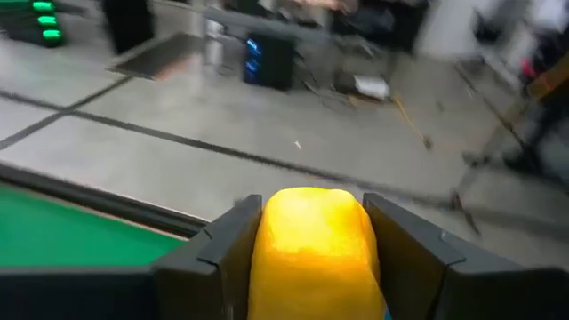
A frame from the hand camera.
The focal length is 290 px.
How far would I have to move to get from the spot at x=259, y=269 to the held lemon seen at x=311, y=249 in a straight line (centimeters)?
about 1.5cm
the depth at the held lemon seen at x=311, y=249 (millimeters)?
about 79mm
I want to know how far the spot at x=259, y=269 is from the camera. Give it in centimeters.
about 7.9cm
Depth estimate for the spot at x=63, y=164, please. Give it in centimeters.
about 158.0cm
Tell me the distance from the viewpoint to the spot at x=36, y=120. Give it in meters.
about 1.869m
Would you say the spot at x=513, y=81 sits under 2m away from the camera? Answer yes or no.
no
